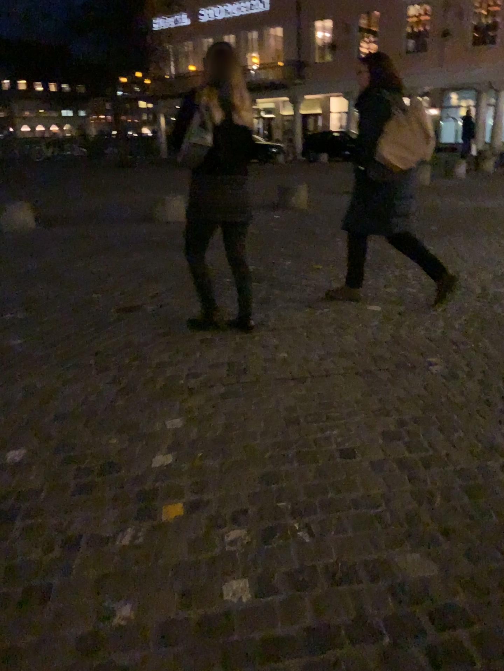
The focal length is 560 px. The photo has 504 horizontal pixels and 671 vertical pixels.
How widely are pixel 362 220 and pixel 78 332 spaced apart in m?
2.09

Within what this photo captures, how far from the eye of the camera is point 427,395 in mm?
2629

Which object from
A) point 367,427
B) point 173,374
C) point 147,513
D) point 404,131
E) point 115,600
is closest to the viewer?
point 115,600

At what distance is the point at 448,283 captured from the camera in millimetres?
4477

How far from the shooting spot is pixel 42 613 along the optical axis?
1.56 meters

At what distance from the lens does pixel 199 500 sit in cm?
198

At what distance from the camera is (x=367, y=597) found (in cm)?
152

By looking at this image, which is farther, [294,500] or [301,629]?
[294,500]

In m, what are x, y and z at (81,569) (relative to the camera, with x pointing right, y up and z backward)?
(-0.52, -0.74, -1.71)

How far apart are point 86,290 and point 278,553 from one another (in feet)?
12.2

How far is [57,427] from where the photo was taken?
8.46ft

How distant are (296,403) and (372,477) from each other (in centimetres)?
66

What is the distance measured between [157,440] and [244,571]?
0.87 metres

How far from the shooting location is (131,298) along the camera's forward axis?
4574mm

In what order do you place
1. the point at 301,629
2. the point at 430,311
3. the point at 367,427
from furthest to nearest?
the point at 430,311 → the point at 367,427 → the point at 301,629

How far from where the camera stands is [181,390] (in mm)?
2846

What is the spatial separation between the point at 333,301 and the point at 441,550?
8.49 feet

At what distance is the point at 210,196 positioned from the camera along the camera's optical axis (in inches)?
129

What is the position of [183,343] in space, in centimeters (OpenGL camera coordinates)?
(-42, -10, -348)

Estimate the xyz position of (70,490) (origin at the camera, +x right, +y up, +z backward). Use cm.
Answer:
(-68, -61, -211)

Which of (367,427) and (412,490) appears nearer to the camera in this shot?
(412,490)

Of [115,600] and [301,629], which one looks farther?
[115,600]

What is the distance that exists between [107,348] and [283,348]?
111cm
